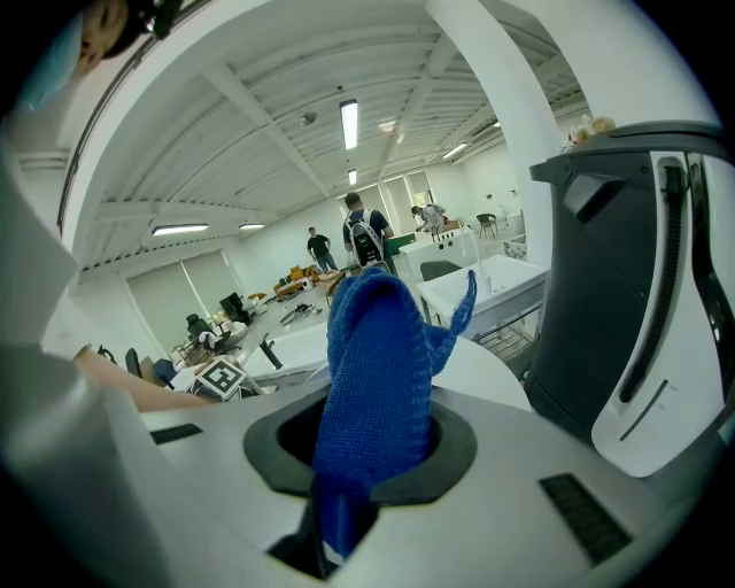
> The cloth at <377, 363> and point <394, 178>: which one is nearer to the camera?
cloth at <377, 363>
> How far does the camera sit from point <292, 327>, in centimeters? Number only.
332.3
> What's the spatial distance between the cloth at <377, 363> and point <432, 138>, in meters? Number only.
5.146
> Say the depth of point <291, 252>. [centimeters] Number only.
527.1
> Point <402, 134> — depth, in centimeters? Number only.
255.1
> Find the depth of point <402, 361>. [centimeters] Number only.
6.4
